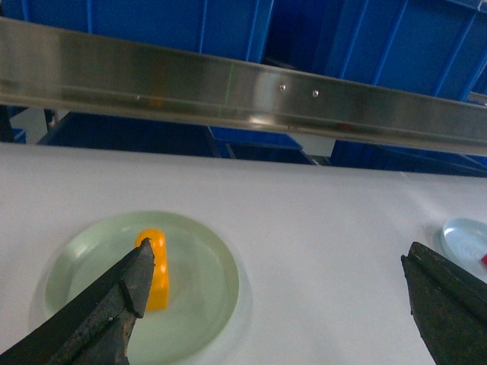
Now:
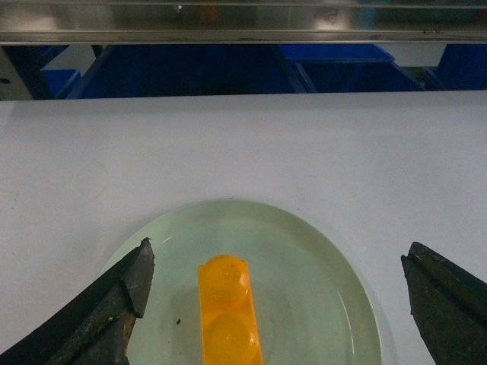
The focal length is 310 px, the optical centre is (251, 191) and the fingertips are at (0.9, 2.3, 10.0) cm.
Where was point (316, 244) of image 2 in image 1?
[211, 240]
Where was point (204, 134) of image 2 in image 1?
[144, 176]
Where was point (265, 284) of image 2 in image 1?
[175, 260]
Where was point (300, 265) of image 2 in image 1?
[199, 252]
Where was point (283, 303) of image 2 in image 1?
[186, 271]
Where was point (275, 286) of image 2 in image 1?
[181, 262]
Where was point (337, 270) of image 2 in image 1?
[222, 254]
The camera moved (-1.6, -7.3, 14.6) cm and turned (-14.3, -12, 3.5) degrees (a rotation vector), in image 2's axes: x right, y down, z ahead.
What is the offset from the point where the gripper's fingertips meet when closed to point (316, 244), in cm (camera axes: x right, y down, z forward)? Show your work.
Match in image 1: (211, 240)
Lens distortion: small
Corrected for the turn = (211, 240) rotated by (14.3, 12, -3.5) degrees = (277, 162)
Shift in y = 162 - 244 = -82 px
Pixels from centre = 162 - 191 = -29 px
Depth = (focal length · move down - pixels from centre · move ahead) / shift = (310 · (-7.3) - (-29) · 14.6) / (-82) = (-2263 - (-423.4)) / (-82) = -1839.6 / (-82) = 22.4 cm
Right of the camera = (x - centre x) · depth / focal length = (316 - 251) · 22.4 / 310 = 4.7 cm
Down from the camera = (y - centre y) · depth / focal length = (244 - 191) · 22.4 / 310 = 3.8 cm
From the fingertips = (right, down, depth) - fingertips = (4.7, 3.8, 22.4) - (0.9, 2.3, 10.0) = (3.8, 1.5, 12.4) cm
If I closed now, would that point be between the fingertips? no
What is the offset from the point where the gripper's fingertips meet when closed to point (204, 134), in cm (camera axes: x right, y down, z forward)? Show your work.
Match in image 1: (144, 176)
Lens distortion: small
Corrected for the turn = (144, 176) rotated by (14.3, 12, -3.5) degrees = (207, 103)
Shift in y = 103 - 134 = -31 px
Pixels from centre = 103 - 191 = -88 px
Depth = (focal length · move down - pixels from centre · move ahead) / shift = (310 · (-7.3) - (-88) · 14.6) / (-31) = (-2263 - (-1284.8)) / (-31) = -978.2 / (-31) = 31.6 cm
Right of the camera = (x - centre x) · depth / focal length = (204 - 251) · 31.6 / 310 = -4.8 cm
Down from the camera = (y - centre y) · depth / focal length = (134 - 191) · 31.6 / 310 = -5.8 cm
From the fingertips = (right, down, depth) - fingertips = (-4.8, -5.8, 31.6) - (0.9, 2.3, 10.0) = (-5.7, -8.1, 21.6) cm
If I closed now, would that point be between the fingertips? no
